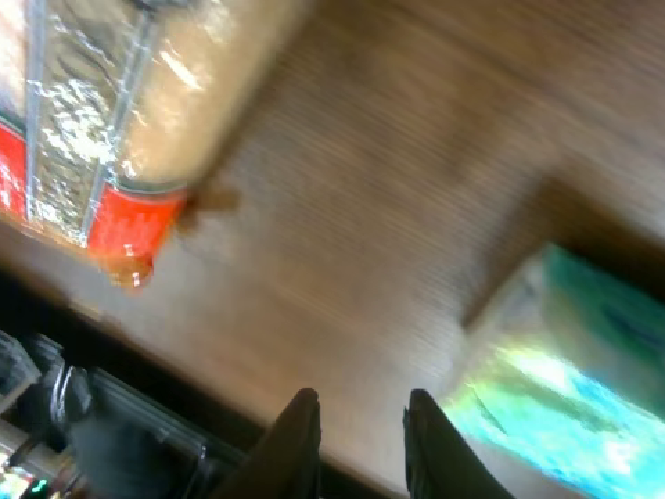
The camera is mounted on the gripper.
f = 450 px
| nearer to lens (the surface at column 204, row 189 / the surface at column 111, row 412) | the surface at column 204, row 189 |
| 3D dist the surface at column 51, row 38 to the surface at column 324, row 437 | 21.6 cm |
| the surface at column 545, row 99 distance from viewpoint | 7.7 cm |
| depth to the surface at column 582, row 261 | 9.4 cm |
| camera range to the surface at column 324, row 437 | 23.9 cm |
